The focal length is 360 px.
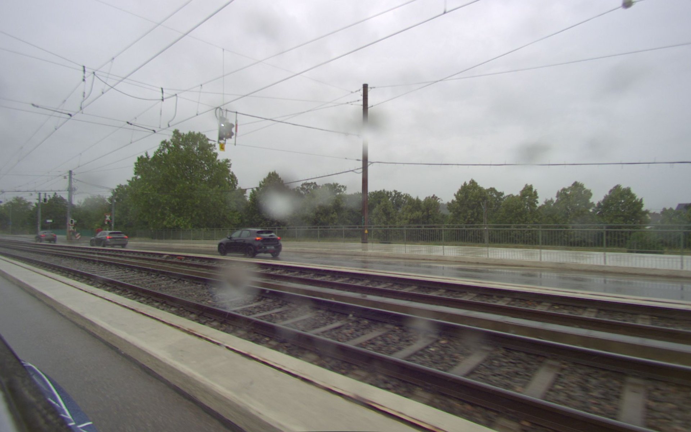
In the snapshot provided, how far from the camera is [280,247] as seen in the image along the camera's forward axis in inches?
660

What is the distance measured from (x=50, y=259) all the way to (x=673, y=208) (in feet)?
297

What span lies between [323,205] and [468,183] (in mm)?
27065

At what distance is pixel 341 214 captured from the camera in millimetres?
65482

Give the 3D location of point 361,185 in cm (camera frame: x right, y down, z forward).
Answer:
(154, -203, 2569)

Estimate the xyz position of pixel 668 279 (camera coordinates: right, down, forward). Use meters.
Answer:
(10.35, 1.99, 11.33)

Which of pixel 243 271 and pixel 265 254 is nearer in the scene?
pixel 243 271

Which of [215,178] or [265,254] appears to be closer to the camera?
[265,254]

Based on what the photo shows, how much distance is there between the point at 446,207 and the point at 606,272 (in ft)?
178

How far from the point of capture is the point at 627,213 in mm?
64085

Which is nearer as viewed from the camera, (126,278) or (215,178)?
(126,278)

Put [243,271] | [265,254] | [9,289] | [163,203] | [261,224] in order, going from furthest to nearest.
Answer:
[261,224]
[163,203]
[265,254]
[243,271]
[9,289]

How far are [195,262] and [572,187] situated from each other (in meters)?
70.8

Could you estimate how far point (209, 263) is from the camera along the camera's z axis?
14.2 metres

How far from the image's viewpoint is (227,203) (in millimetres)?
51119

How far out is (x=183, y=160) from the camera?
47.5 meters

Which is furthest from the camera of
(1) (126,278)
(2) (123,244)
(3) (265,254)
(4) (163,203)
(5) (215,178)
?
(5) (215,178)

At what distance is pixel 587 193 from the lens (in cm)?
6394

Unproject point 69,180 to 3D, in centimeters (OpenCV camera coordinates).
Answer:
(-4164, -506, 5534)

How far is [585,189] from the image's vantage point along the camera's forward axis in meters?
65.1

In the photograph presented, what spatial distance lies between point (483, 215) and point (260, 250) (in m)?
56.6

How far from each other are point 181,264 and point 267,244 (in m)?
4.35

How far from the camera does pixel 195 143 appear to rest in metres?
48.0
